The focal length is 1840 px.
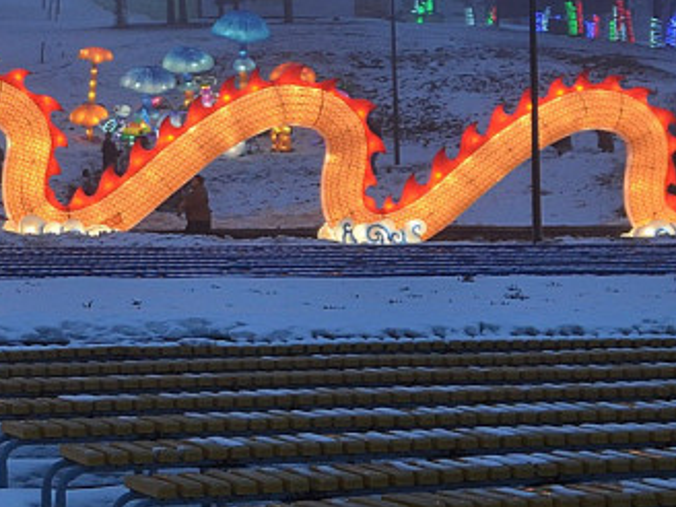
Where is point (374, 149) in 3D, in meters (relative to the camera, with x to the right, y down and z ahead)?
(0.59, -1.72, 30.43)

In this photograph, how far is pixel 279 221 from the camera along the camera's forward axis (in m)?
39.7

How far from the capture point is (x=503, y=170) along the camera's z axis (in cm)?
3058

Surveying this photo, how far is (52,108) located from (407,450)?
20.3 metres

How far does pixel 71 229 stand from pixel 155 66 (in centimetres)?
2604

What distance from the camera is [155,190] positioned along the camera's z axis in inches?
1176

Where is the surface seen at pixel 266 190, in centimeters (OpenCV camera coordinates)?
(-179, -158, 4618)

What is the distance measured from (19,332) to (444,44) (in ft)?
165

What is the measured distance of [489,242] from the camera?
32.5m

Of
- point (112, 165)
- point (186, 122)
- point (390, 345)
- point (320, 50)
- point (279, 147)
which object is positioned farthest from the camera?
point (320, 50)

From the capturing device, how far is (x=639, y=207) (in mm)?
30964

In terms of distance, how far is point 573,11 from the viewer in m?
79.0

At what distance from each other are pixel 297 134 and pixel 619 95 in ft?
83.7

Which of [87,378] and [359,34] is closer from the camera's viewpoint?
[87,378]

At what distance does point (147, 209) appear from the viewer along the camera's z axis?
1182 inches

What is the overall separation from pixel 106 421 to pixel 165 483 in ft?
7.33

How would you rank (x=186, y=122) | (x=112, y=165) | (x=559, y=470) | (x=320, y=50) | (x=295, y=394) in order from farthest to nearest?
(x=320, y=50)
(x=112, y=165)
(x=186, y=122)
(x=295, y=394)
(x=559, y=470)

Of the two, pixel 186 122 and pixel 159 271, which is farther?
pixel 186 122

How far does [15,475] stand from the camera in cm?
1037

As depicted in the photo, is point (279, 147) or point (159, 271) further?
point (279, 147)

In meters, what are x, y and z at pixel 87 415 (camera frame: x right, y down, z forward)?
(-1.53, 0.99, 11.23)

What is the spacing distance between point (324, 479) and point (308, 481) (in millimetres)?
80

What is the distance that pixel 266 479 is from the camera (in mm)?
8930
